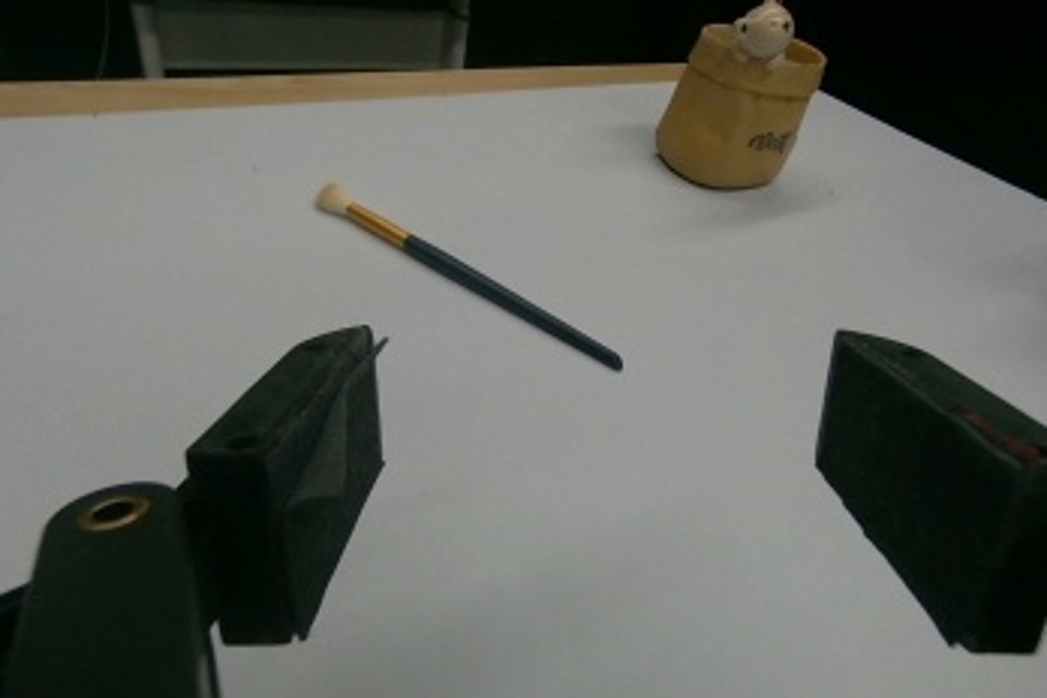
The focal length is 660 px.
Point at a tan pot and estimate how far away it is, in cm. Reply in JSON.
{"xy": [729, 130], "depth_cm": 37.4}
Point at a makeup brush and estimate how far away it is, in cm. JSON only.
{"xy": [335, 200], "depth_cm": 29.9}
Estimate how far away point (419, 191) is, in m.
0.33
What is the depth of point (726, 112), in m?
0.37
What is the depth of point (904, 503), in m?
0.08
